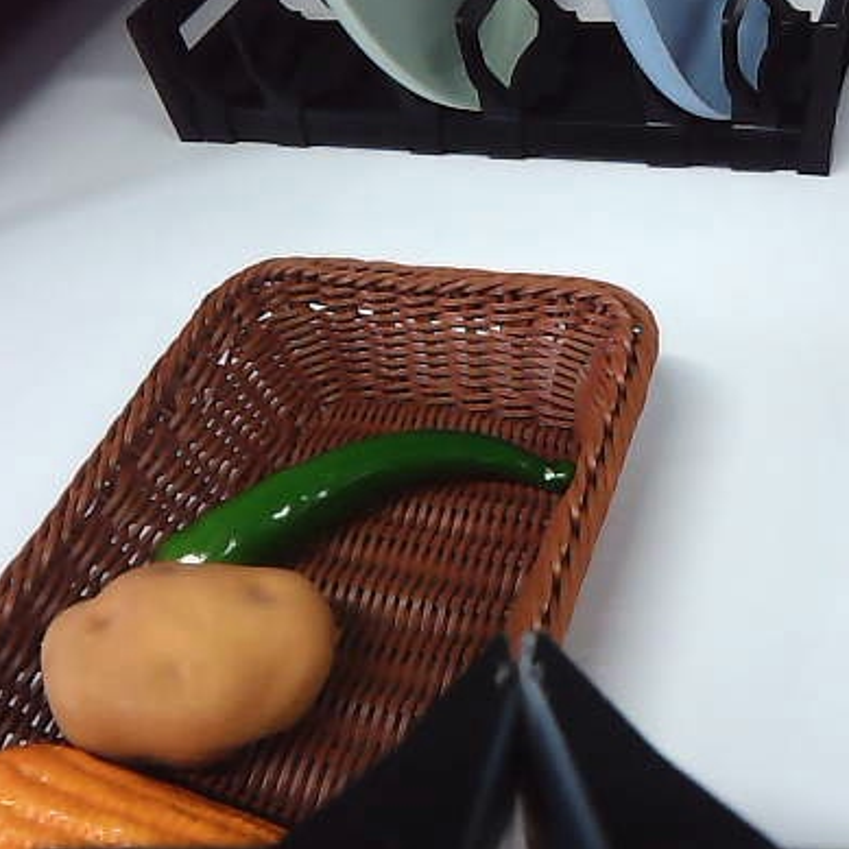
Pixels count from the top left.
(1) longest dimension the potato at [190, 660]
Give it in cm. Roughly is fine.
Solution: 9 cm
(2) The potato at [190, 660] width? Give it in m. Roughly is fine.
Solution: 0.06 m
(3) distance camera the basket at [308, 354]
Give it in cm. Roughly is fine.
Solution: 44 cm
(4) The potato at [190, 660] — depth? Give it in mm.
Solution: 298 mm
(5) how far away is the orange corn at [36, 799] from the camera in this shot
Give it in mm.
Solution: 292 mm
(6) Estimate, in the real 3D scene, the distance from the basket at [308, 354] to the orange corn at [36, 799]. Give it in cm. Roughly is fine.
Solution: 22 cm
